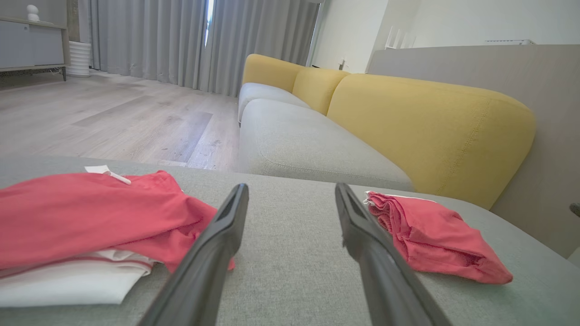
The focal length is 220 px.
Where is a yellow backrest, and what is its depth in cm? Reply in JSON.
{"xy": [451, 131], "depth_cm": 70.1}
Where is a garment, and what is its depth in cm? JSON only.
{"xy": [442, 247], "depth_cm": 26.4}
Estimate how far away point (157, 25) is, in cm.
288.3
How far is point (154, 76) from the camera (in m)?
3.124
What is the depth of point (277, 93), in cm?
202.1
